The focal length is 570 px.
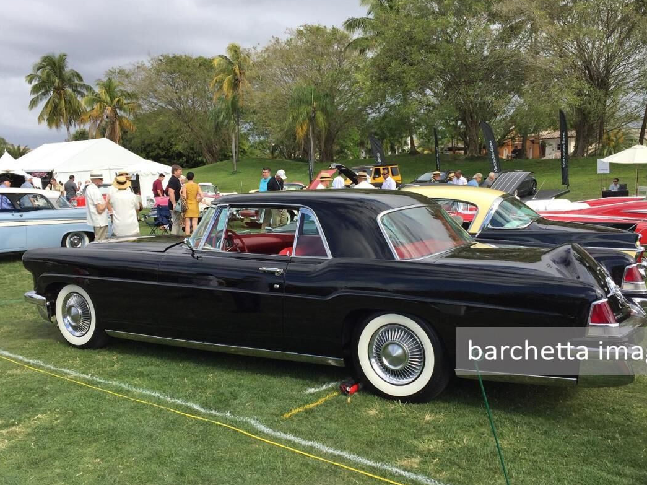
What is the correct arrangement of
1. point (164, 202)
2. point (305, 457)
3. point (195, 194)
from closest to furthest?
point (305, 457) → point (195, 194) → point (164, 202)

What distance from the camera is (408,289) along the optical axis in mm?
3792

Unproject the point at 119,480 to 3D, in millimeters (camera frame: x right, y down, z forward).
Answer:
(-1076, 1260, 3026)

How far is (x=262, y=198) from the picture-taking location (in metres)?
4.68

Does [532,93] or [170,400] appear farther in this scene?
[532,93]

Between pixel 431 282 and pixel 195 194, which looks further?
pixel 195 194

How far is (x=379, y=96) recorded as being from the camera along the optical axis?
36.2 meters

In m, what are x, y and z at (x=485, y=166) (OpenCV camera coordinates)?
(10.17, -4.73, 35.84)

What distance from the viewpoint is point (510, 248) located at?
4486 mm

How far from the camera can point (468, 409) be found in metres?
3.83

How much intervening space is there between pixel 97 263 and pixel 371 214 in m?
2.53

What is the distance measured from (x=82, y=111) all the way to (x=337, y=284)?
2209 inches

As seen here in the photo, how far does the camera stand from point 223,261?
4.57 m

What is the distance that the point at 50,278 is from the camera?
17.6 feet

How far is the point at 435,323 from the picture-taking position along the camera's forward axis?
12.2 feet

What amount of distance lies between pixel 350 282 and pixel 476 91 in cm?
3297

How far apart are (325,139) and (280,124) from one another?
16.0 ft

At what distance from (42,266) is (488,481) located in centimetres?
444

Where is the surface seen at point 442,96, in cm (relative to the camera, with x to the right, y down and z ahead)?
(732, -896, 3531)

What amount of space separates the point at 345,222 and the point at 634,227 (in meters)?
5.89

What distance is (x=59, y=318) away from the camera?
5.44 metres

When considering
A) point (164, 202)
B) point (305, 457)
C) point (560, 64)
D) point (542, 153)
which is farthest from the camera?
point (542, 153)

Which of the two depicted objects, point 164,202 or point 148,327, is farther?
point 164,202
